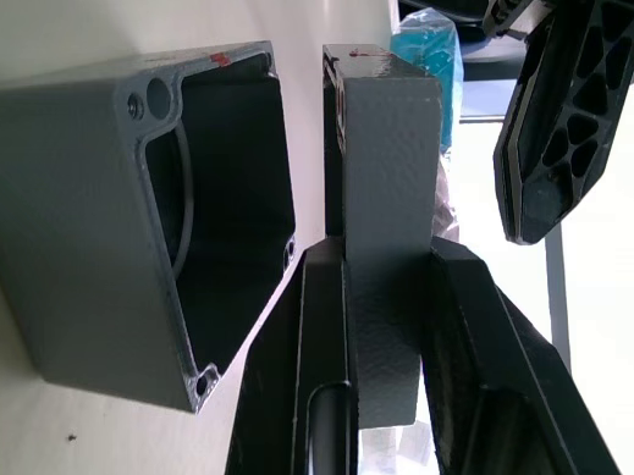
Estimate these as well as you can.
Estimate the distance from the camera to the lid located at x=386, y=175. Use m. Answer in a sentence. In this image, the depth of the lid located at x=386, y=175 is roughly 0.080m.
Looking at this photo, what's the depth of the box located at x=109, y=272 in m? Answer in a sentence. Along the camera's viewing axis, the box located at x=109, y=272 is 0.091m out.
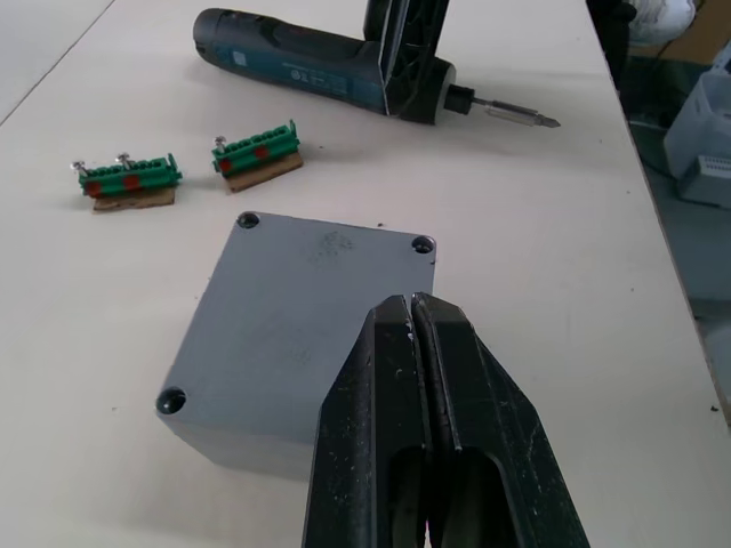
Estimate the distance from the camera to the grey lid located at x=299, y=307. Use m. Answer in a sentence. In this image, the depth of the grey lid located at x=299, y=307 is roughly 0.141m.
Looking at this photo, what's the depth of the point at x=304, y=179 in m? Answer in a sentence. Along the camera's viewing axis, the point at x=304, y=179 is 0.251m out.
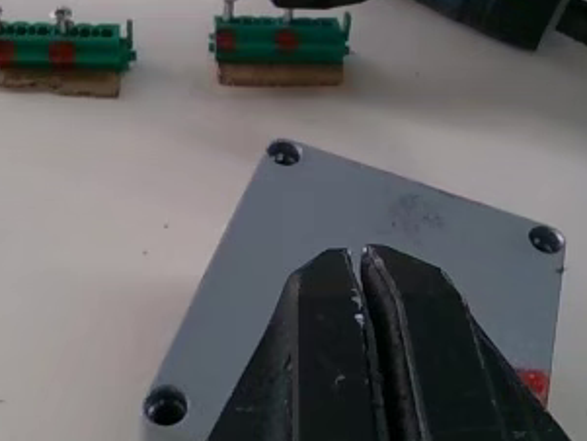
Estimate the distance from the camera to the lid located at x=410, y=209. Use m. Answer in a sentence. In this image, the depth of the lid located at x=410, y=209 is roughly 0.178m.
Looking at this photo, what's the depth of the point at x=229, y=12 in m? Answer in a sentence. Along the camera's viewing axis, the point at x=229, y=12 is 0.287m out.
